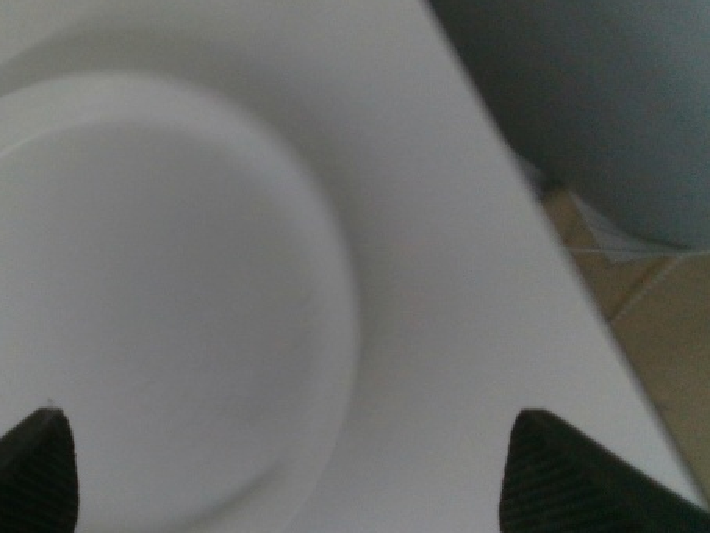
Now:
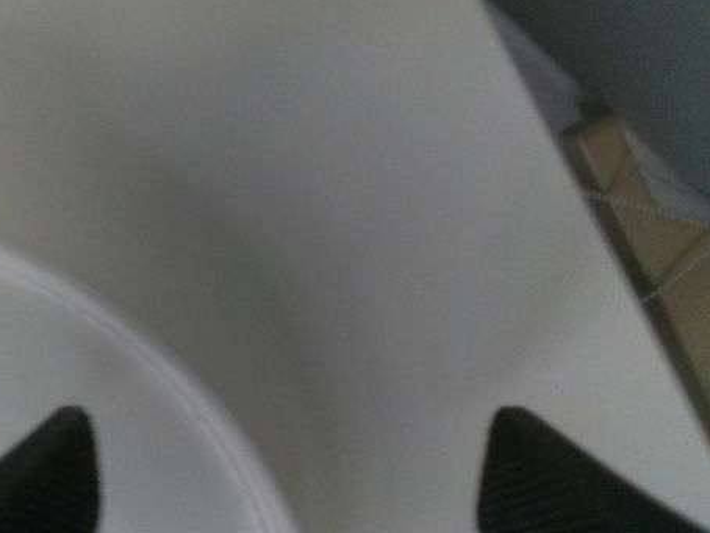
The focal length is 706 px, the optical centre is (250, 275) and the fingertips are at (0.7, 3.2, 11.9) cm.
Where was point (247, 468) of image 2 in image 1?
[329, 257]
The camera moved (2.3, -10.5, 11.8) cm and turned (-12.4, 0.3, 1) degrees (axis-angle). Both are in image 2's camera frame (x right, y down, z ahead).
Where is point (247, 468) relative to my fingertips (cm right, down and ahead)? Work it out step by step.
Match in image 1: (329, 257)
Lens distortion: small
Corrected for the turn = (329, 257) rotated by (12.4, -0.3, -1) degrees = (326, 99)
Shift in y = 99 - 468 = -369 px
Pixels from centre = 99 - 275 = -176 px
Depth = (focal length * move down - pixels from centre * move ahead) / shift = (706 * (-10.5) - (-176) * 11.8) / (-369) = (-7413 - (-2076.8)) / (-369) = -5336.2 / (-369) = 14.5 cm
Right of the camera = (x - centre x) * depth / focal length = (247 - 250) * 14.5 / 706 = -0.1 cm
Down from the camera = (y - centre y) * depth / focal length = (468 - 275) * 14.5 / 706 = 4.0 cm
Offset = (right, down, depth) - fingertips = (-0.1, 4.0, 14.5) - (0.7, 3.2, 11.9) = (-0.8, 0.8, 2.6) cm
If I closed now, would that point be between the fingertips? no
